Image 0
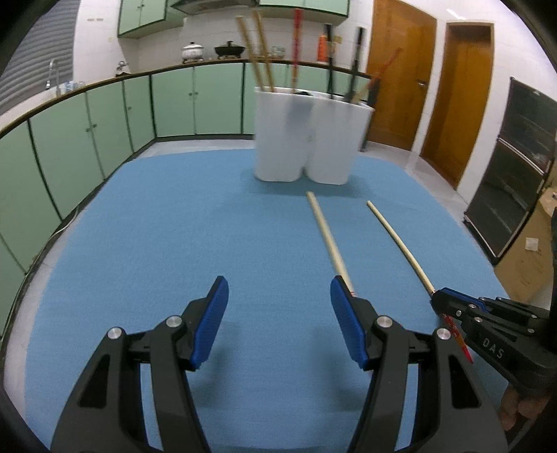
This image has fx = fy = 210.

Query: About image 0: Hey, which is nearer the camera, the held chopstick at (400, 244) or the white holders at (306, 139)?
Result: the held chopstick
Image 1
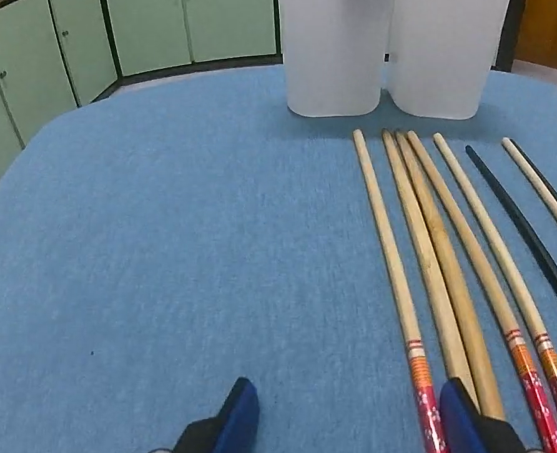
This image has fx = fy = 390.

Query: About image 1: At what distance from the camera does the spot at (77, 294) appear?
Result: 15.8 cm
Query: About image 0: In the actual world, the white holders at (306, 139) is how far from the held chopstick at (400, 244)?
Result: 16.9 cm
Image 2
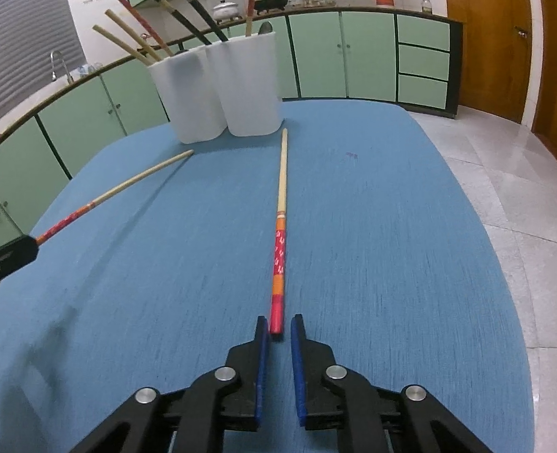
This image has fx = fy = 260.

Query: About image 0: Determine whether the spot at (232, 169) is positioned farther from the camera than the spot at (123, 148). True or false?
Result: false
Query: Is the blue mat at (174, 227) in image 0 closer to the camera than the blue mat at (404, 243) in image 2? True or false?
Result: false
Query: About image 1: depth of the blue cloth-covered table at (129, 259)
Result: 16.9 cm
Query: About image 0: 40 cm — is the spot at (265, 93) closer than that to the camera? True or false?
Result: true
